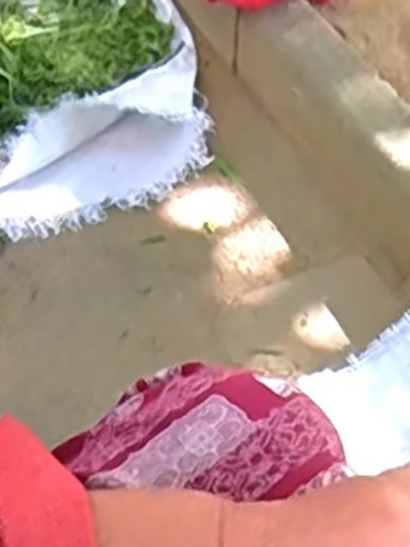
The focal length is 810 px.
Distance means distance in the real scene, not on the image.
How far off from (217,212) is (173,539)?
0.777 metres

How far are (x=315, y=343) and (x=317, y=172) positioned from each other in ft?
0.886

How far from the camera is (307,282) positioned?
102.8cm

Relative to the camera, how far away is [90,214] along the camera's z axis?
3.474ft

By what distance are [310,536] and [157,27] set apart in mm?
1085

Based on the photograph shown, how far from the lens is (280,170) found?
112.9 cm

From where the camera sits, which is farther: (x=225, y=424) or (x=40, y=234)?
(x=40, y=234)

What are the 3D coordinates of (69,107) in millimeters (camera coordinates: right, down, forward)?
(-172, -210, 1015)

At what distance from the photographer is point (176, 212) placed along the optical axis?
1.070m

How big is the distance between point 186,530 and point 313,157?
33.90 inches

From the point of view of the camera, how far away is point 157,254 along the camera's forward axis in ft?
3.400

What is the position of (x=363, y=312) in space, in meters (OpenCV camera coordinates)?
(0.192, 0.047, 0.994)

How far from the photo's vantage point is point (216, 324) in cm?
97.5

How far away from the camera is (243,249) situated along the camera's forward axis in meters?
1.050

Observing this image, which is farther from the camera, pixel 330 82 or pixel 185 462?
pixel 330 82

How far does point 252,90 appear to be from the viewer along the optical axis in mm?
1205

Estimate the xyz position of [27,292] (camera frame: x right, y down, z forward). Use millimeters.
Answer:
(-220, 23, 984)

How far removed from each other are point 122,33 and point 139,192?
1.094ft

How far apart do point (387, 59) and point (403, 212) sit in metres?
0.290

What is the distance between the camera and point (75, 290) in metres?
0.992
